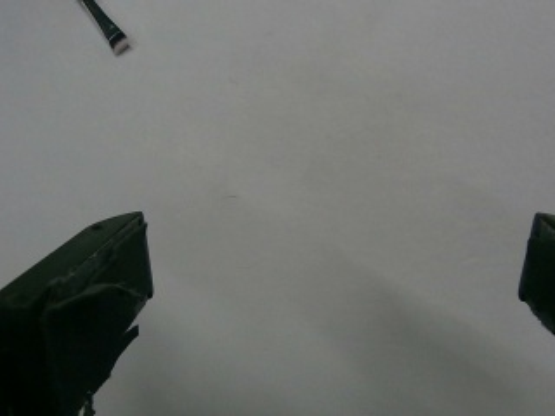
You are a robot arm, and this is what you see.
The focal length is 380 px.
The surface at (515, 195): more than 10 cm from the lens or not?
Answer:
yes
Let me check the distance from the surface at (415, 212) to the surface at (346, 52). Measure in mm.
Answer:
about 91 mm
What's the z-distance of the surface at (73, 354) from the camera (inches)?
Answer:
about 2.5 in
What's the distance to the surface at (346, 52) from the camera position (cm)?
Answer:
about 18.7 cm
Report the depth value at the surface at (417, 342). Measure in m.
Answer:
about 0.130 m
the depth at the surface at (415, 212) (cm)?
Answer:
about 14.9 cm
